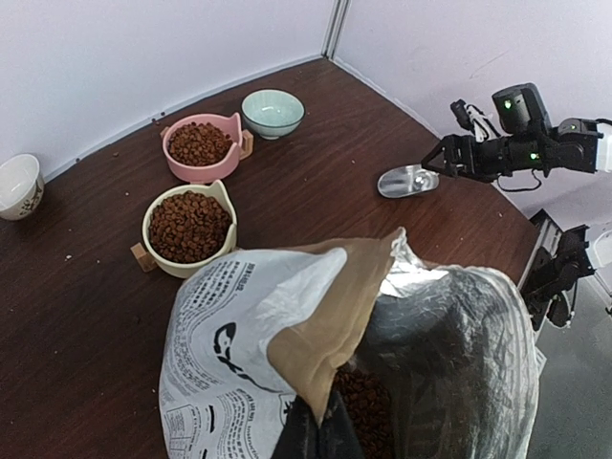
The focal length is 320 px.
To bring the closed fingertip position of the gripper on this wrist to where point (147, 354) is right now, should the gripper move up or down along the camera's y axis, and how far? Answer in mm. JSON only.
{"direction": "down", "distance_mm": 91}

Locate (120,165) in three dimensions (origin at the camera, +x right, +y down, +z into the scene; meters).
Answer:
(-0.338, -0.129, 0.484)

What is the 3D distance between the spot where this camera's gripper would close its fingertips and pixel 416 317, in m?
0.125

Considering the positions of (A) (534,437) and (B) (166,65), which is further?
(B) (166,65)

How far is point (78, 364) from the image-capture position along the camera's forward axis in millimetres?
319

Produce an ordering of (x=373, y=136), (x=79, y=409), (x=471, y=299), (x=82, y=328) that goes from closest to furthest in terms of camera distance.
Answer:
(x=471, y=299), (x=79, y=409), (x=82, y=328), (x=373, y=136)

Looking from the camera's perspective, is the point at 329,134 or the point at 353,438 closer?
the point at 353,438

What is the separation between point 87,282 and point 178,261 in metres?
0.155

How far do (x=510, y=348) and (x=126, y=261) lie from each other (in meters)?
0.455

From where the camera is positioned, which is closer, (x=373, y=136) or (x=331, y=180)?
(x=331, y=180)

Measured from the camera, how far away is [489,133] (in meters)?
0.453

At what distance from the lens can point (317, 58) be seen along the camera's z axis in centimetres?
77.3

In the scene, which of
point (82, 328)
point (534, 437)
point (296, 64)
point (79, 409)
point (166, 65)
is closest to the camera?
point (79, 409)

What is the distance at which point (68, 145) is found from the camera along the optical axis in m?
0.455

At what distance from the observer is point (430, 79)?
0.675m

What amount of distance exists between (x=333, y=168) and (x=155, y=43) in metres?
0.404

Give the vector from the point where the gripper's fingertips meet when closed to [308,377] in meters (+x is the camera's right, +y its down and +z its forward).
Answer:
(-0.003, -0.016, -0.011)

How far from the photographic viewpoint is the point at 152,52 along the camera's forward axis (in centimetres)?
46.4

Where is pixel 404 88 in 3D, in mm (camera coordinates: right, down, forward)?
(231, -387, 740)

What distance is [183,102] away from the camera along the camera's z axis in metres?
0.596

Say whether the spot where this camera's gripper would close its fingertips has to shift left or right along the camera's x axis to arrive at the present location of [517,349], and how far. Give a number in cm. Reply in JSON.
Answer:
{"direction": "right", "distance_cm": 11.0}

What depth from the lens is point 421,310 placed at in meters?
0.194

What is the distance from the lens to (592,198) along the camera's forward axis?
1.723 feet

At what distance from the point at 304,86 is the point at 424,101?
30.0cm

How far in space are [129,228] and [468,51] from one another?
74.2 cm

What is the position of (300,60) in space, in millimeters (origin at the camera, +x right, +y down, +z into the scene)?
(-36, -467, 752)

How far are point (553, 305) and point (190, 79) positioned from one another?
34.05 inches
